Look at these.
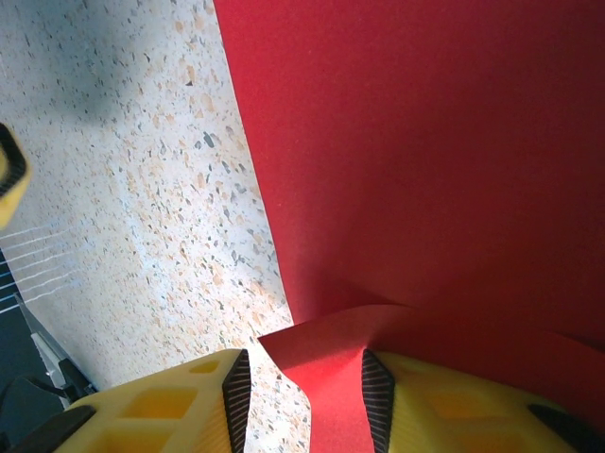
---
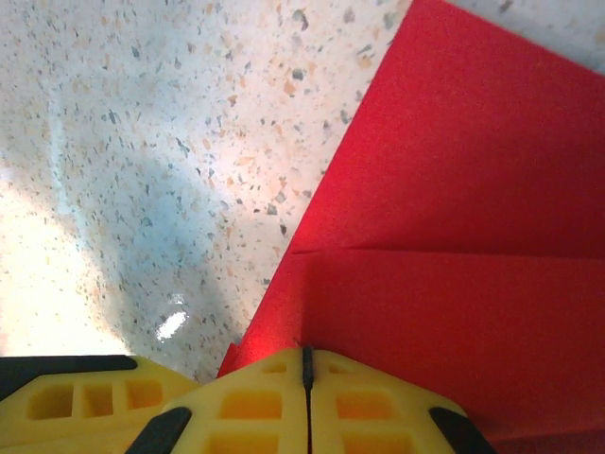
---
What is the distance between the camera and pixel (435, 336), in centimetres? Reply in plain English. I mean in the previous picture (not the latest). Looking through the camera, pixel (435, 336) is about 7.5 cm away.
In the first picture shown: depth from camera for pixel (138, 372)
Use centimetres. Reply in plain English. Pixel (138, 372) sits 24.5 cm from the camera.
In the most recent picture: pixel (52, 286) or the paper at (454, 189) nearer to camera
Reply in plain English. Between pixel (52, 286) and the paper at (454, 189), the one that comes first in depth is the paper at (454, 189).
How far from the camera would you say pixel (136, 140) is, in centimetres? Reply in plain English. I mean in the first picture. From where the picture was taken, pixel (136, 140) is about 13.4 cm away.
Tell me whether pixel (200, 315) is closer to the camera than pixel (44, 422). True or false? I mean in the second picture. false
